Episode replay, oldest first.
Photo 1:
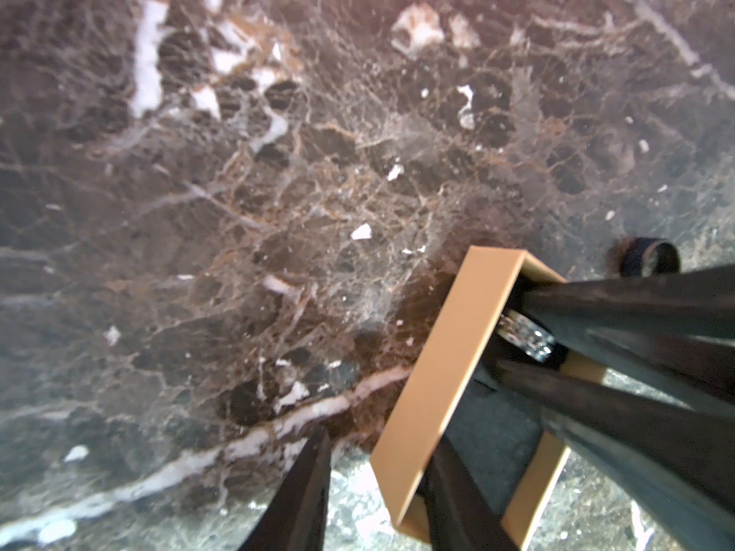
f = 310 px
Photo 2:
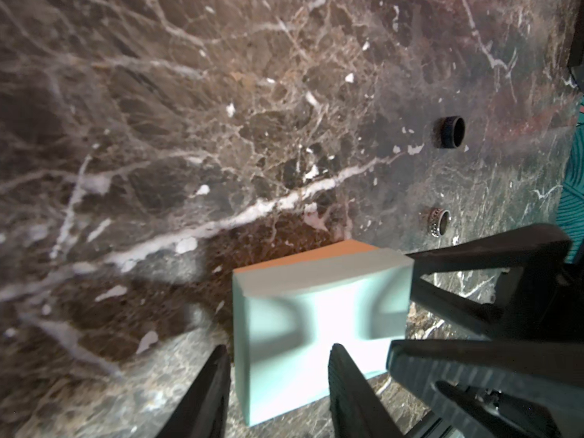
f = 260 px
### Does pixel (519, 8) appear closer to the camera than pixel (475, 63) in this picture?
no

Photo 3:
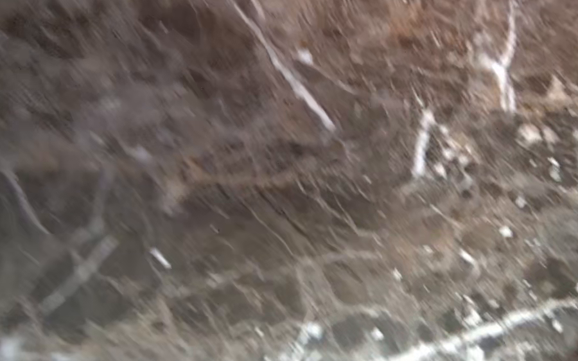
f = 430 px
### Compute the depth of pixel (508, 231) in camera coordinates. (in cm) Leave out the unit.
24.0

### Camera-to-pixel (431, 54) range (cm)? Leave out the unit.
25.2

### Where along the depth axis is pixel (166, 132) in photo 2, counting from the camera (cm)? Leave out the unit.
8.8

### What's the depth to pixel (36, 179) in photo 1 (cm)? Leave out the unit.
7.4

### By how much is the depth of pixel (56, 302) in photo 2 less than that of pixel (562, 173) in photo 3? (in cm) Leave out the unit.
16.9

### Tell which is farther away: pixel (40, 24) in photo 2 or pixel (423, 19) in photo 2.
pixel (423, 19) in photo 2

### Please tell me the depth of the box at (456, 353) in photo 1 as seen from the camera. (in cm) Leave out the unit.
8.9

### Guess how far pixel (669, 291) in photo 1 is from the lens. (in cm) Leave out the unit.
6.6

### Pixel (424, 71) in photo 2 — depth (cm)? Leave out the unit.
17.9

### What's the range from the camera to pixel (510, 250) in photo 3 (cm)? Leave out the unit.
23.8

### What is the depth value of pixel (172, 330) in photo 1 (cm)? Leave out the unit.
8.6

